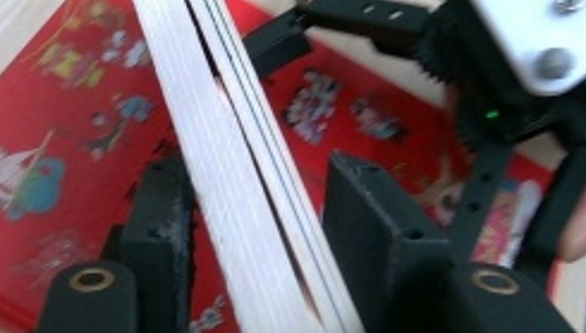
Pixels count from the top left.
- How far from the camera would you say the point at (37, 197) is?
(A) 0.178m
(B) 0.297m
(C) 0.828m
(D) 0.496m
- A
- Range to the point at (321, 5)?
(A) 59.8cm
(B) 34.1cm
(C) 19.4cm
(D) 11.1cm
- C
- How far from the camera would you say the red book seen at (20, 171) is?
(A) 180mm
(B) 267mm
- A
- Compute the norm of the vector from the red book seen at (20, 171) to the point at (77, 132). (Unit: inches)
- 1.0in
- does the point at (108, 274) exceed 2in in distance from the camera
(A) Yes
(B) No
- A
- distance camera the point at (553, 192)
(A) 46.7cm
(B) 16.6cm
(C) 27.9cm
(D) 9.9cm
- B
